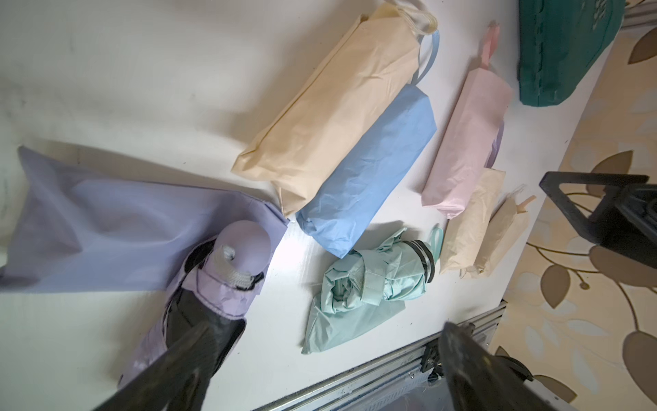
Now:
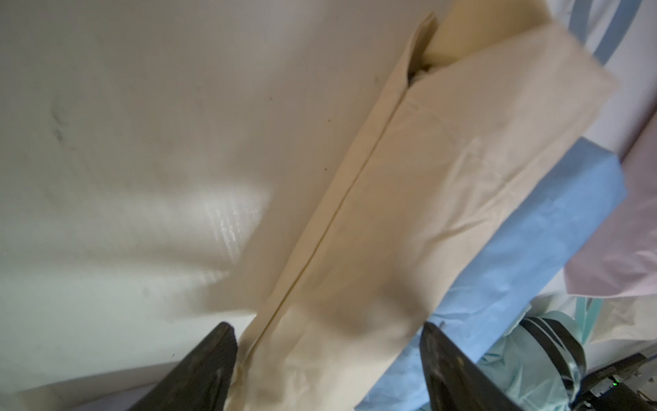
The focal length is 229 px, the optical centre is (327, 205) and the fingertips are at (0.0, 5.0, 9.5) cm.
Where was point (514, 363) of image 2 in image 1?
[397, 251]
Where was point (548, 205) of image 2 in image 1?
[406, 112]
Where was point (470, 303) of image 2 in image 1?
[376, 155]
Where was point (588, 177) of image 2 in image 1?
[419, 104]
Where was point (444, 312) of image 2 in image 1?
[365, 158]
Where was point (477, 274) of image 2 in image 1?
[379, 138]
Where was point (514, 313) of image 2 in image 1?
[396, 172]
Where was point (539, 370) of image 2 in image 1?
[410, 255]
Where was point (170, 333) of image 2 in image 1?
[191, 141]
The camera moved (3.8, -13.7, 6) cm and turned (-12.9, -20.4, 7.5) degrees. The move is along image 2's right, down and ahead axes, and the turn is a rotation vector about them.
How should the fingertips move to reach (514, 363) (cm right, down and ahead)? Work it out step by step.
In image 1: (397, 251)
Lens distortion: small
With the camera's turn undone = (397, 251) rotated by (12.9, 20.4, -7.5) degrees = (503, 185)
Shift in y = 185 - 363 = -178 px
Pixels from centre = 185 - 205 = -20 px
Depth = (focal length × move down - pixels from centre × move ahead) / shift = (229 × (-13.7) - (-20) × 6) / (-178) = (-3137.3 - (-120)) / (-178) = -3017.3 / (-178) = 17.0 cm
Right of the camera ≈ 13.9 cm
Down from the camera ≈ 11.0 cm
Offset = (right, down, depth) - fingertips = (13.9, 11.0, 17.0) - (0.0, 5.0, 9.5) = (13.9, 6.0, 7.5) cm
Between the fingers? no
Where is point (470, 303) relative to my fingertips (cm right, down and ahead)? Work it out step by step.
In image 1: (376, 155)
Lens distortion: small
With the camera's turn undone = (376, 155) rotated by (12.9, 20.4, -7.5) degrees = (469, 69)
Shift in y = 69 - 303 = -234 px
Pixels from centre = 69 - 205 = -136 px
Depth = (focal length × move down - pixels from centre × move ahead) / shift = (229 × (-13.7) - (-136) × 6) / (-234) = (-3137.3 - (-816)) / (-234) = -2321.3 / (-234) = 9.9 cm
Right of the camera ≈ 6.2 cm
Down from the camera ≈ 4.0 cm
Offset = (right, down, depth) - fingertips = (6.2, 4.0, 9.9) - (0.0, 5.0, 9.5) = (6.2, -1.0, 0.4) cm
Between the fingers? no
